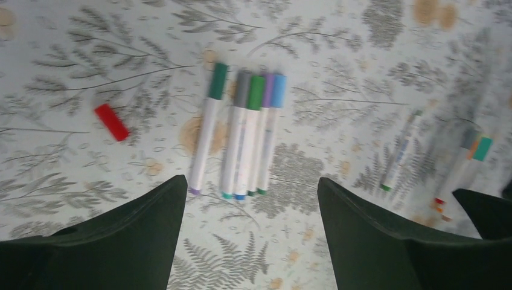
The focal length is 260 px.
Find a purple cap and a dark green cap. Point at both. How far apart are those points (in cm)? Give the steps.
Purple cap: pixel (269, 75), depth ~ 23.9 cm
Dark green cap: pixel (221, 67), depth ~ 22.3 cm
Gap in the image plane ~ 4.2 cm
Depth gap = 23.9 - 22.3 = 1.6 cm
Distance = sqrt(gap in the image plane**2 + depth gap**2) = sqrt(4.2**2 + 1.6**2) = 4.5 cm
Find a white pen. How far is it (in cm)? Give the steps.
Pixel: (214, 98)
Edge pixels: (192, 193), (221, 63)
Span in pixels = sqrt((221 - 192)**2 + (193 - 63)**2) = 133 px
True span ~ 12.2 cm
Depth = focal length * true span / span in pixels = 260 * 12.2 / 133 = 23.8 cm
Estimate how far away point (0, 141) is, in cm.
18.8
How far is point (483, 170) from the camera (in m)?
0.436
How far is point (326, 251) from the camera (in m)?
0.352
